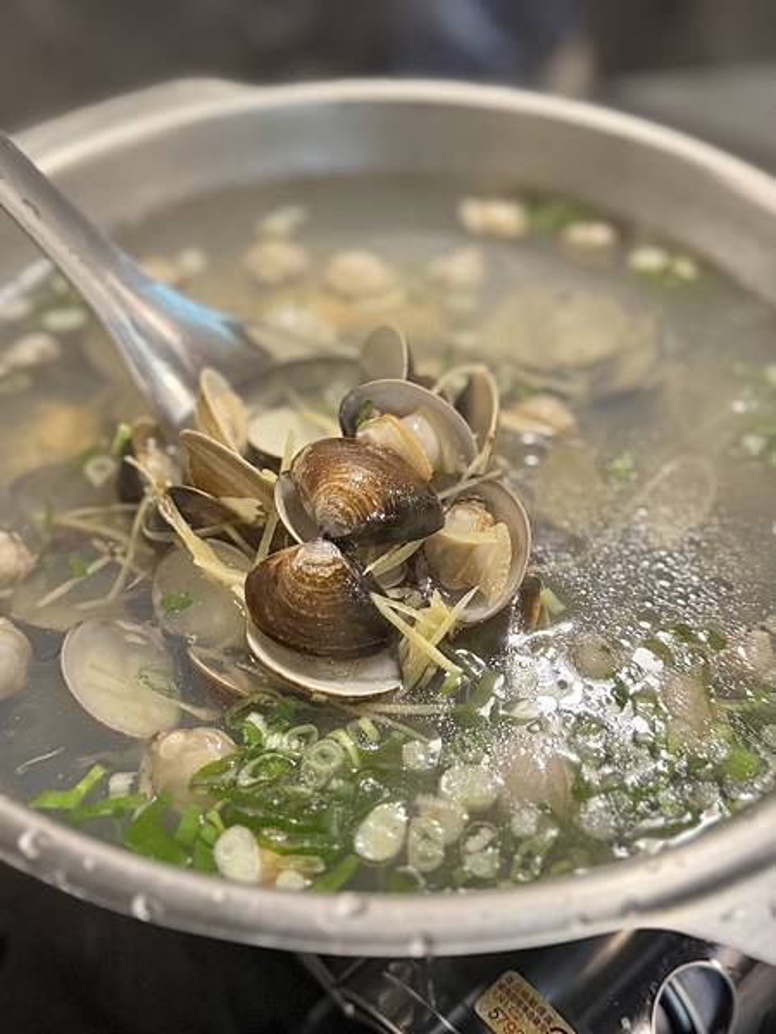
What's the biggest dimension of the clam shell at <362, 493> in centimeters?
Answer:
3.8 cm
